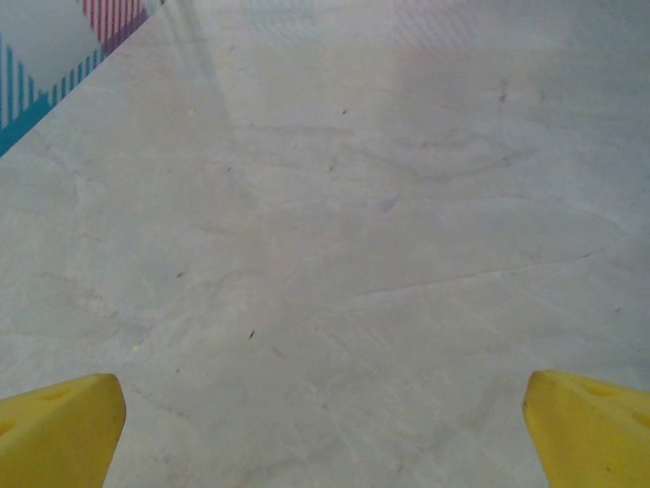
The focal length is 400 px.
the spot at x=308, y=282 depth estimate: 17.2 cm
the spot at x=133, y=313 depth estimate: 17.2 cm
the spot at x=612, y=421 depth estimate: 6.8 cm
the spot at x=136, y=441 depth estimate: 13.8 cm
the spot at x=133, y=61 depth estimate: 32.8 cm
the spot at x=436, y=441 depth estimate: 12.8 cm
